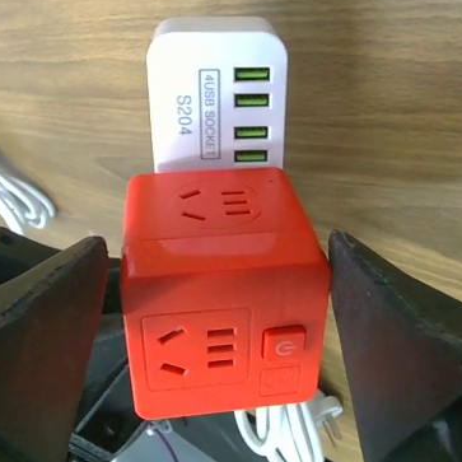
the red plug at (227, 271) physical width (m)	0.056
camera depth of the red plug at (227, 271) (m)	0.134
